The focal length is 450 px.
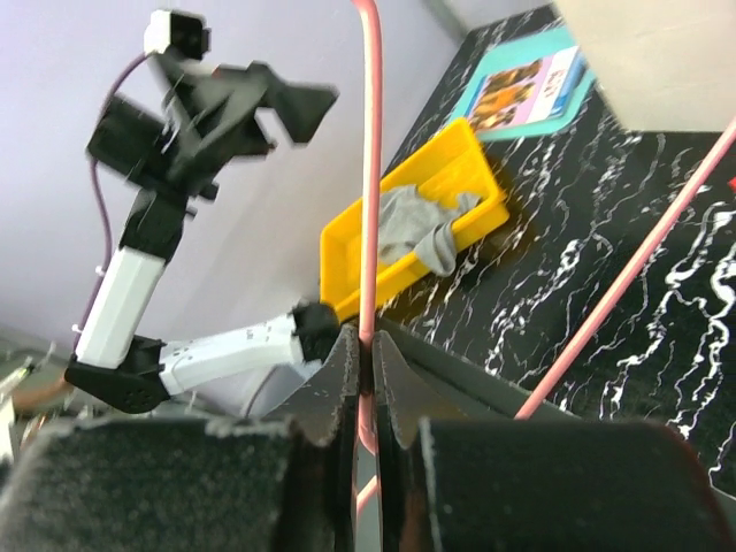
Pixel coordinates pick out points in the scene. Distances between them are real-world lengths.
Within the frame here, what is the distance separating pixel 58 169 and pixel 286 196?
1.299 ft

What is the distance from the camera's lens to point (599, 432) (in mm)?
33

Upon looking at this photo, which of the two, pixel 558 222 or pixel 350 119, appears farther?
pixel 350 119

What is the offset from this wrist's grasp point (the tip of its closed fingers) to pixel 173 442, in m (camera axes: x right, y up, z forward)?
(-0.013, 0.007, -0.116)

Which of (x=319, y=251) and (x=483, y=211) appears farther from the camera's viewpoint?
(x=319, y=251)

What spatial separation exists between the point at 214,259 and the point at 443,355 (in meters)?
0.501

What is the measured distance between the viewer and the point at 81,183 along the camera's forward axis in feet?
2.441

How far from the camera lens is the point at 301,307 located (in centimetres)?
68.9

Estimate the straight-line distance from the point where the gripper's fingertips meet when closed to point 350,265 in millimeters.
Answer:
783

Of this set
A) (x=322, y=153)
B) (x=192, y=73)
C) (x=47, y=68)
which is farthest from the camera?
(x=322, y=153)

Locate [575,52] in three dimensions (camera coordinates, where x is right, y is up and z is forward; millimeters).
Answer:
(342, 385, 750)

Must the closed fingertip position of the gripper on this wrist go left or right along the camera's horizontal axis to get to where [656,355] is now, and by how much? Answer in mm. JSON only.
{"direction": "right", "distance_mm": 287}

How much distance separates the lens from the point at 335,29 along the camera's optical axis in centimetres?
92.0

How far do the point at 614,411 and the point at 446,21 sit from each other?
0.959m

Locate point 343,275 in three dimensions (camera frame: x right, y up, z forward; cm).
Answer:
(-5.8, 1.1, 90.3)

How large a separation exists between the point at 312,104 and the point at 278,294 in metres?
0.624

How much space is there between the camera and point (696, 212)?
48.8 centimetres

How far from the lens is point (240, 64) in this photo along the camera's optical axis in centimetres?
84.1

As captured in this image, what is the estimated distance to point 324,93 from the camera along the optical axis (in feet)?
1.420

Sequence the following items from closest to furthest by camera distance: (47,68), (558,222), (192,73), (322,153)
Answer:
(192,73)
(558,222)
(47,68)
(322,153)

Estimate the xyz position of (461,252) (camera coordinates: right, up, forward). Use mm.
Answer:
(142, 46, 720)

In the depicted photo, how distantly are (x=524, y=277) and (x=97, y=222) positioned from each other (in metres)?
0.706

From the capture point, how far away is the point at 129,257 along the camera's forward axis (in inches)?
19.75

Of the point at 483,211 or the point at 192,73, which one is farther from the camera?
the point at 483,211

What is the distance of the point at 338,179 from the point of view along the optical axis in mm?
989

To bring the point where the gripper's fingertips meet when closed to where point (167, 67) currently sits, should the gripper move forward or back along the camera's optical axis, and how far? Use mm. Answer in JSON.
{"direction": "forward", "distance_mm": 242}

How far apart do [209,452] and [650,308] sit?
1.764 feet
